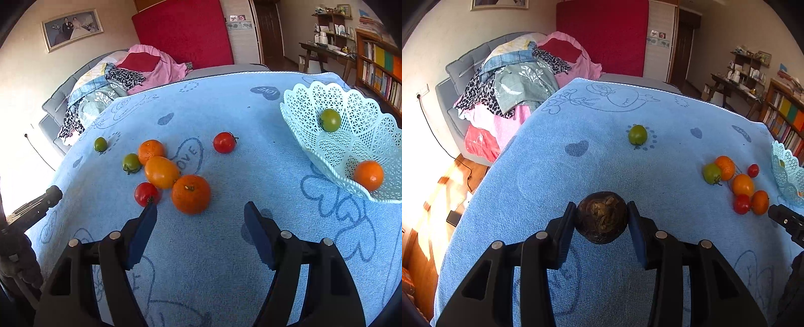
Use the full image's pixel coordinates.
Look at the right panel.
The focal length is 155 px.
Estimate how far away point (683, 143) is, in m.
0.238
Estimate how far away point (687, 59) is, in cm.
370.4
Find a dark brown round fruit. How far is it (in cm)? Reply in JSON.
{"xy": [602, 219], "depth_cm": 10.1}
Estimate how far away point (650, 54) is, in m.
2.421
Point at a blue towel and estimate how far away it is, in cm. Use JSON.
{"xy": [578, 176], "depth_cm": 18.3}
